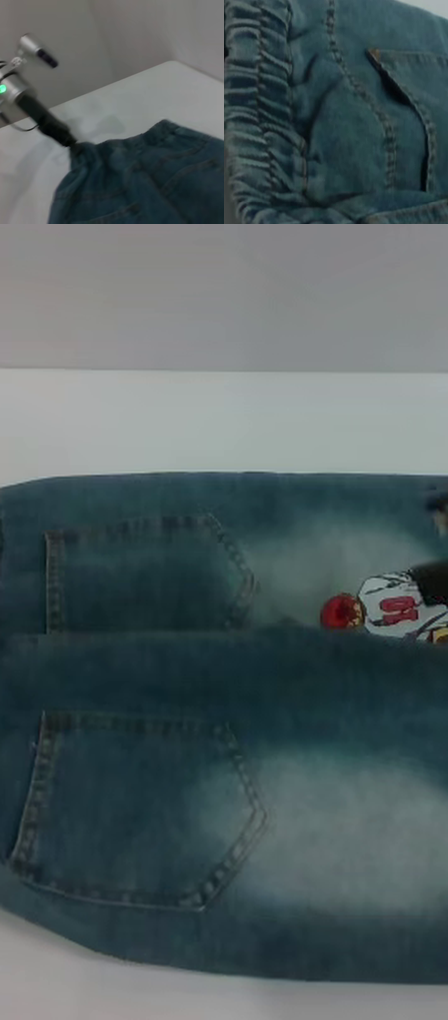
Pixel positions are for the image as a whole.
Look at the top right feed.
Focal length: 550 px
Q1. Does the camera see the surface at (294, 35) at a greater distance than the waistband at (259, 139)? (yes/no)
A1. yes

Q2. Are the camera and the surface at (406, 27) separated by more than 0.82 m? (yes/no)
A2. no

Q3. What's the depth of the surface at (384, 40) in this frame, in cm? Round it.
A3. 36 cm

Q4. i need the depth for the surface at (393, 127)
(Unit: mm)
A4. 305 mm

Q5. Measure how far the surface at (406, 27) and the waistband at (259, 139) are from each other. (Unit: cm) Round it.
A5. 18 cm

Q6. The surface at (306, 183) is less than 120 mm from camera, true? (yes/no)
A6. no

